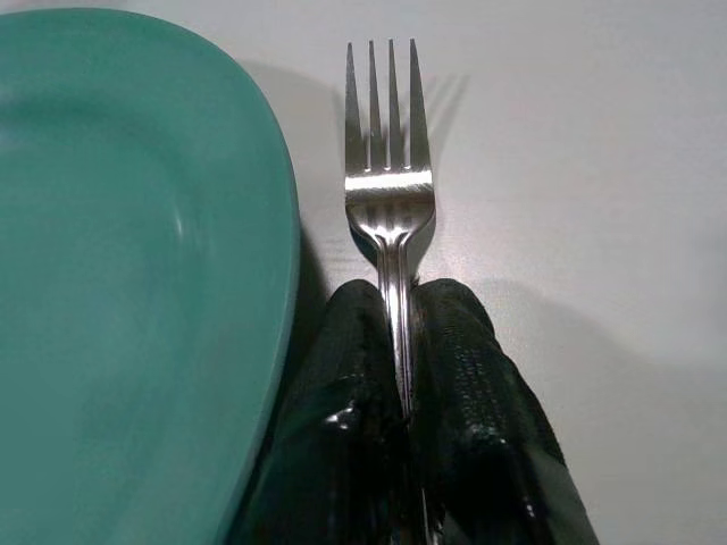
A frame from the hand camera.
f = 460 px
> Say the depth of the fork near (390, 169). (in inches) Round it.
4 in
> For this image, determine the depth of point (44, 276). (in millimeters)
121 mm
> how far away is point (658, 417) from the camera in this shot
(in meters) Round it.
0.09 m
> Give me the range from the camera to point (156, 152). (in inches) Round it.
5 in
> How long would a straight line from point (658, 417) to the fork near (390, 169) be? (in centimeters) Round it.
8 cm
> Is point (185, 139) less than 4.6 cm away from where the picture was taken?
nope
